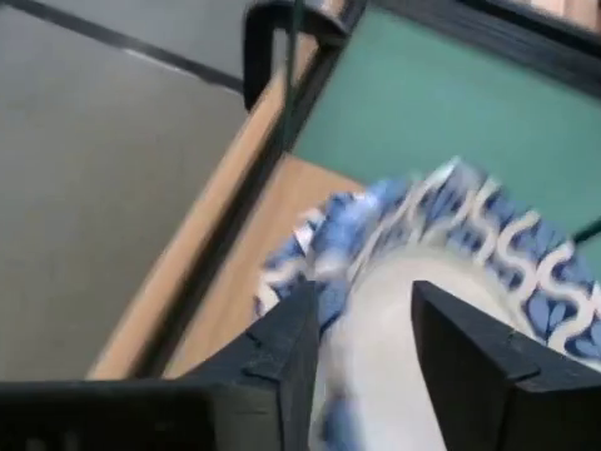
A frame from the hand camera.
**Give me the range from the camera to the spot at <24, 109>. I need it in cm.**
About 128.9cm

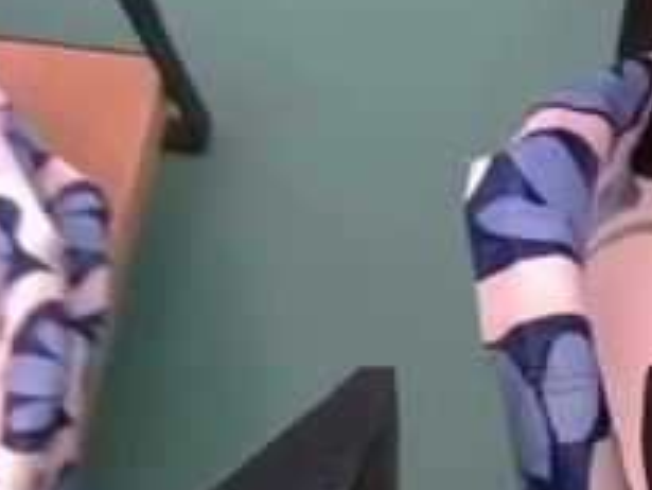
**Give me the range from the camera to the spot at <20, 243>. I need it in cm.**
About 20.1cm

